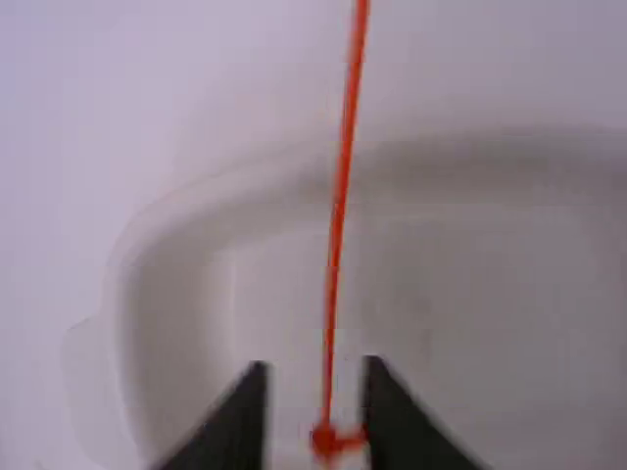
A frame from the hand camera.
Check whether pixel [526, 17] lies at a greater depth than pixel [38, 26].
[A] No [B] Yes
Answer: A
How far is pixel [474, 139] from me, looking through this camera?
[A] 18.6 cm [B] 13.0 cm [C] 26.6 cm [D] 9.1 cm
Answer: B
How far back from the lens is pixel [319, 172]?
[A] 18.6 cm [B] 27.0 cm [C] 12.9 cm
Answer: C
